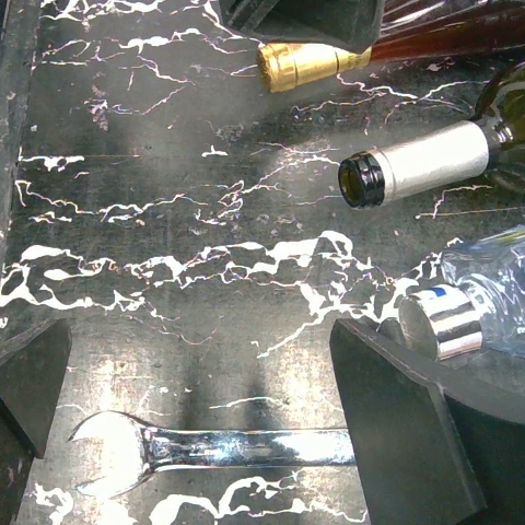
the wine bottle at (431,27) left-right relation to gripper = right
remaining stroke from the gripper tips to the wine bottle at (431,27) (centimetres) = 20
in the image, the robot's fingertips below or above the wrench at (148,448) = above
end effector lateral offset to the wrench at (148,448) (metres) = 0.03 to the left
